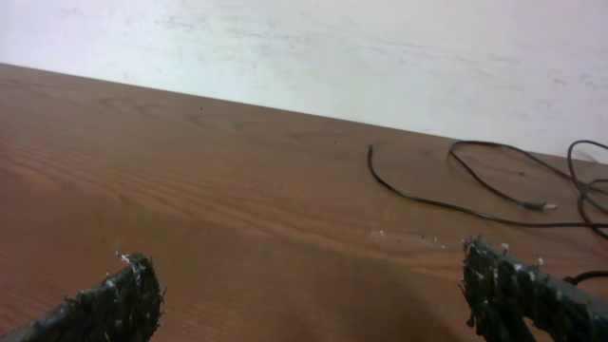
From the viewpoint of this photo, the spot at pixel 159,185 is 39.7 centimeters away.
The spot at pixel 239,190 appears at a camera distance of 40.3 centimeters.
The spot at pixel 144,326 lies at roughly 9.0 centimeters from the camera.
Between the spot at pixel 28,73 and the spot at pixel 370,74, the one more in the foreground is the spot at pixel 370,74.
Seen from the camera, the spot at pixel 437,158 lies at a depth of 51.4 centimeters.
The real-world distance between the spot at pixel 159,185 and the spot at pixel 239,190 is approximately 10.4 centimeters.
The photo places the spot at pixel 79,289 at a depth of 26.8 centimeters.
